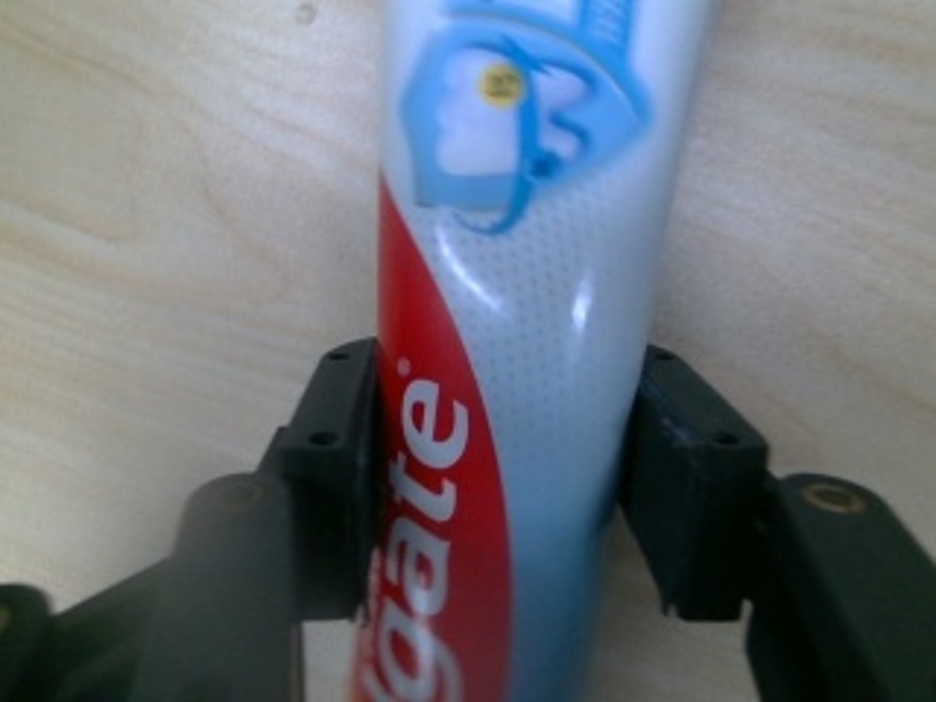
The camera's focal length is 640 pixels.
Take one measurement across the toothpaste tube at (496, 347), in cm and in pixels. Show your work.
Real size ≈ 3.1 cm
Opposite edges: (382, 341), (642, 355)
Apparent size = sqrt((642 - 382)^2 + (355 - 341)^2) = 260 px
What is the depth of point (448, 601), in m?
0.07
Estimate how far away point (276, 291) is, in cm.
11.5
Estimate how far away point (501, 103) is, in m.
0.07
